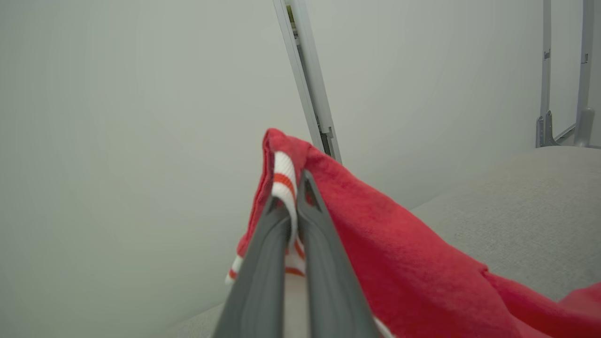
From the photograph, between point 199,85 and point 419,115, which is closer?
point 199,85

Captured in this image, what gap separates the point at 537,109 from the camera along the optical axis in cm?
93.6

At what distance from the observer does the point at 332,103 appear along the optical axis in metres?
0.658

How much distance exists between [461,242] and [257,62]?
56.6cm

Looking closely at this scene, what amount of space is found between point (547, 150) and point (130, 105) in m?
0.960

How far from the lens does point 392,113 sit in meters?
0.725

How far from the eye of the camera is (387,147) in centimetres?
75.2

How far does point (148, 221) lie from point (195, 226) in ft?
0.365

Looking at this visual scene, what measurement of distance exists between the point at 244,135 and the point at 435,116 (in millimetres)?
647

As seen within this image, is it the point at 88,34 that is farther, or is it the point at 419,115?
the point at 419,115

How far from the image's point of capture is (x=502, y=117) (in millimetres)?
880

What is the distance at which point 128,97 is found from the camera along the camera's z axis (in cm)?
49.1

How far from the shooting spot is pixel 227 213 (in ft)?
2.063

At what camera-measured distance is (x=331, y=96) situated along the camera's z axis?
65.1 centimetres

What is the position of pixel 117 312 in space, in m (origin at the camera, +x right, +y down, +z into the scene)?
(-0.503, 0.363, 0.594)

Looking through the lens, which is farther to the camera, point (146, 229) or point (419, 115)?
point (419, 115)

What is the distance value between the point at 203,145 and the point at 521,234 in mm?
637

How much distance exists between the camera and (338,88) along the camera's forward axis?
2.136 feet

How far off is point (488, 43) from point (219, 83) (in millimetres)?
915

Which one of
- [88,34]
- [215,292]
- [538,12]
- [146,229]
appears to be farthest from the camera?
[538,12]

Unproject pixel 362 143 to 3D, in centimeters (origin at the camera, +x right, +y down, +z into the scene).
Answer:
(19.3, -11.5, 72.2)

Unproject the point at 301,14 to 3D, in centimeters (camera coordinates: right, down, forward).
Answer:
(-0.2, -42.6, 57.3)

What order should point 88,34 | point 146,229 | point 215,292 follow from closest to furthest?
point 88,34
point 146,229
point 215,292
